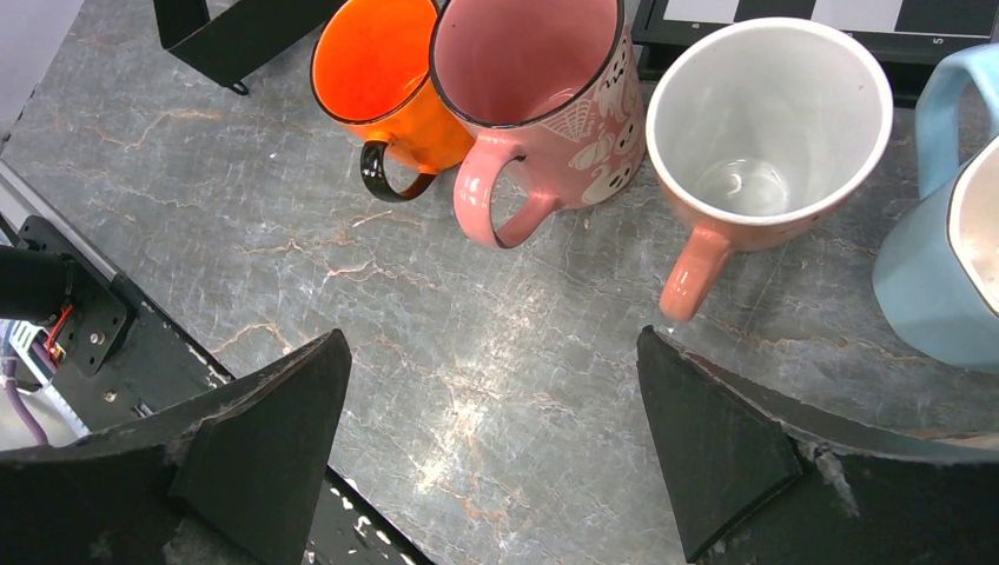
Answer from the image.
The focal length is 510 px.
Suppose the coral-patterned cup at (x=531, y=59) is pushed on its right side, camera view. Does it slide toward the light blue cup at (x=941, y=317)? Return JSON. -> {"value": "no"}
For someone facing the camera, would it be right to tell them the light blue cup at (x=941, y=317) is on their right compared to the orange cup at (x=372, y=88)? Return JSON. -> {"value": "no"}
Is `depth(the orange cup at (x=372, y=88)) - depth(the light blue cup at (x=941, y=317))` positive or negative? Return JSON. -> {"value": "positive"}
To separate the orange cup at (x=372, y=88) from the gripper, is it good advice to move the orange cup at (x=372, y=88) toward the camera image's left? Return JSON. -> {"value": "yes"}
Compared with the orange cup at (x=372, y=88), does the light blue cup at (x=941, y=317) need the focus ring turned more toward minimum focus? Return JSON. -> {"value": "yes"}
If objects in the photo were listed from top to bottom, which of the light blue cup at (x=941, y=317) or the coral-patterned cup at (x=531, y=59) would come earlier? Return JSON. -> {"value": "the coral-patterned cup"}
